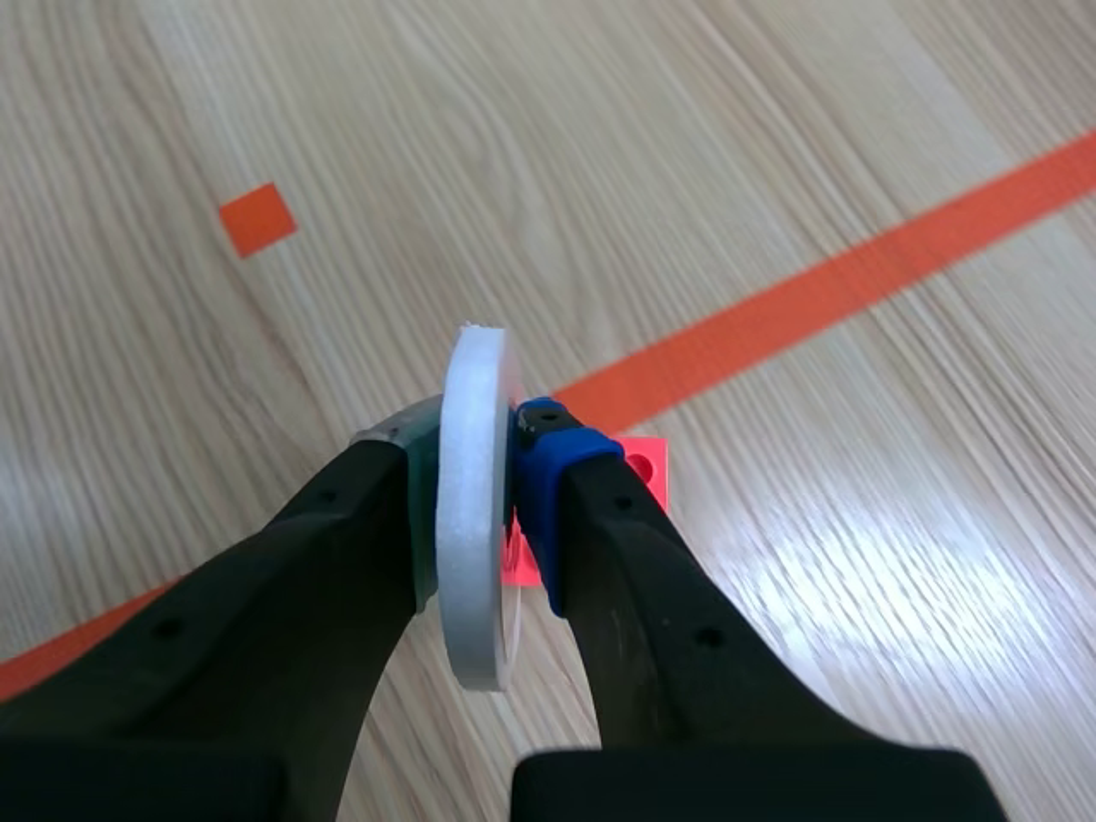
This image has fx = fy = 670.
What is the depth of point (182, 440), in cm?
18.9
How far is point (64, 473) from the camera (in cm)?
18.5
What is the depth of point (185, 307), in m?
0.201
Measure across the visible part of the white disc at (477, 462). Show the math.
Physical span ~ 5.7 cm
Endpoints: (477, 327), (477, 689)
Apparent span = 689 - 327 = 362 px
